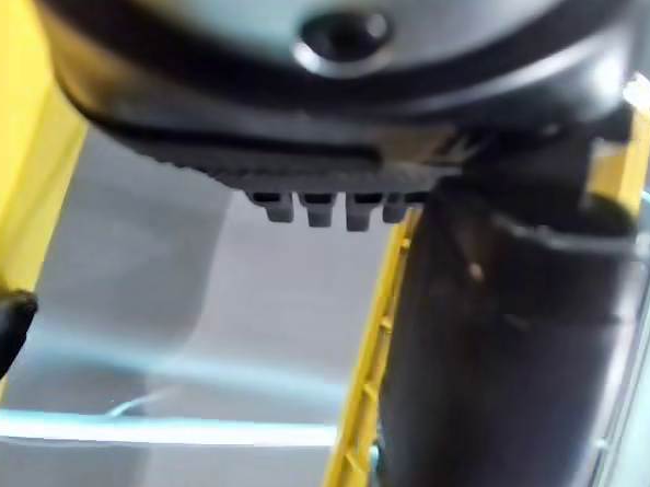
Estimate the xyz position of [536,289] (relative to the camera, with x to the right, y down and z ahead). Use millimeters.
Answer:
(30, 7, 45)

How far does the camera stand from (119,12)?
0.146 feet

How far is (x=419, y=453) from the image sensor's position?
0.202ft

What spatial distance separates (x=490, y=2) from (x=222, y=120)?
0.04m

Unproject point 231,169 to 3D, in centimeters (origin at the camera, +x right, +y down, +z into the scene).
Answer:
(-1.8, -1.4, 6.3)

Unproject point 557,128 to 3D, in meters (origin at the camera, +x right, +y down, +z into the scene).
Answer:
(0.036, -0.017, 0.049)

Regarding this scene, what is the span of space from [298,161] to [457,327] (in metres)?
0.04

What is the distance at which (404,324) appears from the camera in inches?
2.54

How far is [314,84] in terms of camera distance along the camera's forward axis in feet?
0.16

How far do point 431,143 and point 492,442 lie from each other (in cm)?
5.1

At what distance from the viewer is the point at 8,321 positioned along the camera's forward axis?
17.0cm

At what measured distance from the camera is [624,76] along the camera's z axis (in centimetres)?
4.5

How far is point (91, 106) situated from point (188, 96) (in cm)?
1.7

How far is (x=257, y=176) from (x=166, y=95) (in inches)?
0.89

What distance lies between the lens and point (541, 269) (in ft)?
0.14

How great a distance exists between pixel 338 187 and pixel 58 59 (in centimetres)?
5.2

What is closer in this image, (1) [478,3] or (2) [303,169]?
(1) [478,3]

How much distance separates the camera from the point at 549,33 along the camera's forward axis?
0.143 feet

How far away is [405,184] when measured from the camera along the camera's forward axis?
0.225 feet
